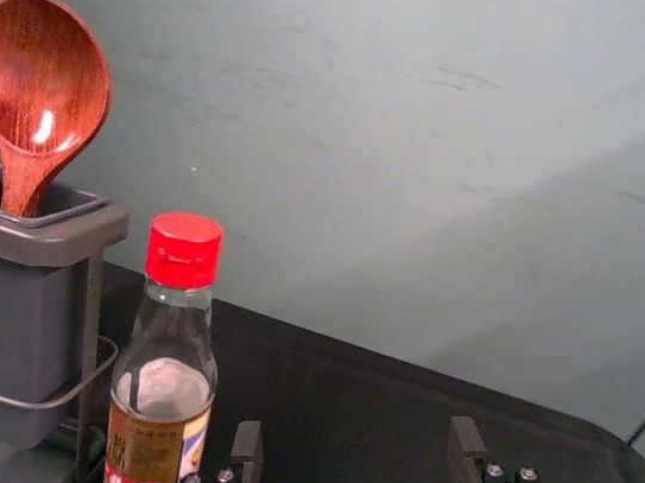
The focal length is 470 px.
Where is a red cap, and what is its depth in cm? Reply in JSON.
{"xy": [185, 240], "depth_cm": 18.4}
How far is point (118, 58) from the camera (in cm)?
71.4
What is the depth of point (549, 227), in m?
0.679
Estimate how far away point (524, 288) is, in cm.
71.7
